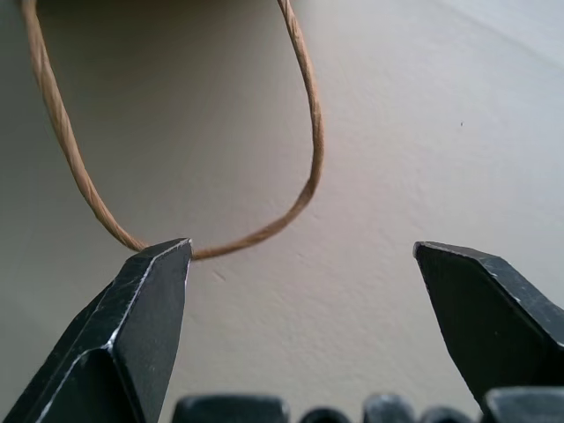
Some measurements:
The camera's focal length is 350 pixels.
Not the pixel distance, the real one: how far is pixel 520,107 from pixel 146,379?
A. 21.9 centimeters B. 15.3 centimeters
A.
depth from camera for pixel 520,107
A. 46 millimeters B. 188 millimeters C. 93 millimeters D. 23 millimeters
B.
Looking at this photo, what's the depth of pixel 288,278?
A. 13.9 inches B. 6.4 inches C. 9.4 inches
B.
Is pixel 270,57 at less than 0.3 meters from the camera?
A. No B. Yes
B.
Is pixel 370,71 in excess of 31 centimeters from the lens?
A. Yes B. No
B.
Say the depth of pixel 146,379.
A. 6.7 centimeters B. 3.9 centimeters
A.
